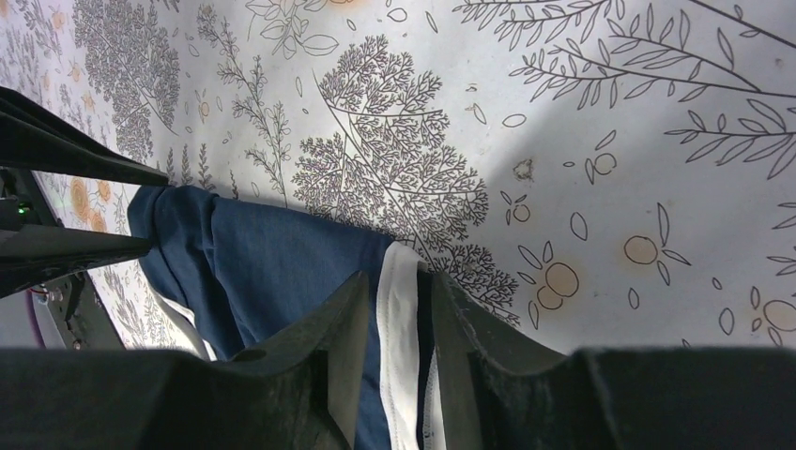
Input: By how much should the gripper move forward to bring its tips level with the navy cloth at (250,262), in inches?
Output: 1.3
